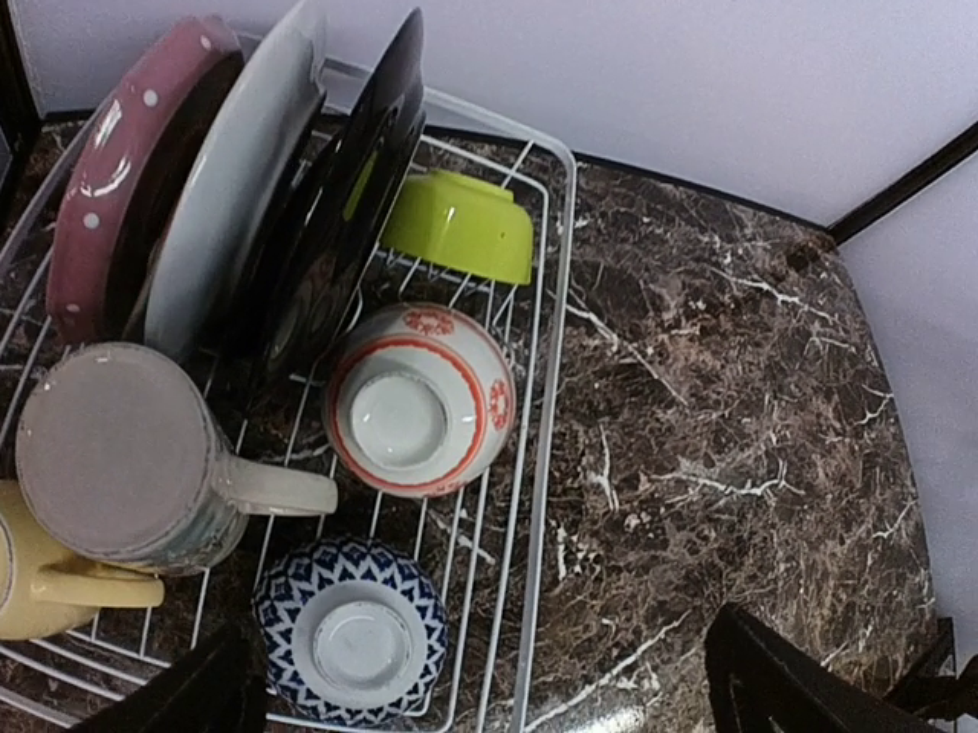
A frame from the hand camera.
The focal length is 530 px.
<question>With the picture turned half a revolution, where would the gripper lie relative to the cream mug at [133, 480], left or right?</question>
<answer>left</answer>
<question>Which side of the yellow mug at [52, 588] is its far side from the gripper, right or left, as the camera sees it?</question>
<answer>left</answer>
